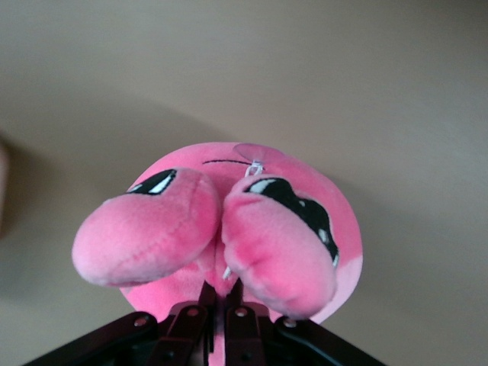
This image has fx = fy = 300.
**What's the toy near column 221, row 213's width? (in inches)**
My estimate is 3.0 in.

